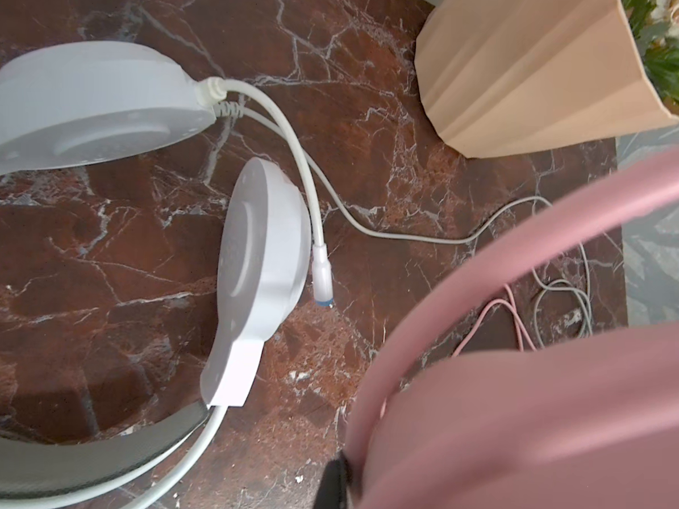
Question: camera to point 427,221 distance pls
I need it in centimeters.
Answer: 38.4 cm.

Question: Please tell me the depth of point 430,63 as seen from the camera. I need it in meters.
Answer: 0.363 m.

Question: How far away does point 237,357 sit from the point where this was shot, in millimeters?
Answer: 213 mm.

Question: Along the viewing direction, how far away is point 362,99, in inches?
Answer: 13.8 in.

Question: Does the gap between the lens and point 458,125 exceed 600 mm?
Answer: No.

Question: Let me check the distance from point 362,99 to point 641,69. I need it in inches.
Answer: 8.1 in.

